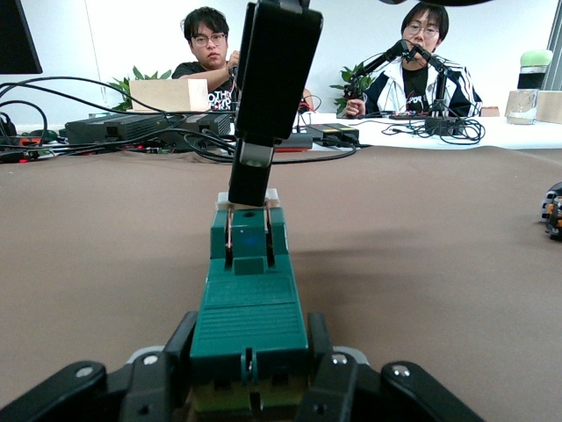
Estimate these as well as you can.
**Question:** Tell me the distance from the camera to pixel x=438, y=192.
**Answer:** 387 mm

**Question:** How much is the distance from the load switch at pixel x=248, y=303 to pixel x=541, y=384?
**Answer:** 127 mm

**Question:** Estimate depth: the load switch at pixel x=248, y=303.
**Answer:** 146 mm

**Question:** depth of pixel x=391, y=128
**Answer:** 954 mm

**Question:** Let me know the depth of pixel x=163, y=196.
**Answer:** 390 mm

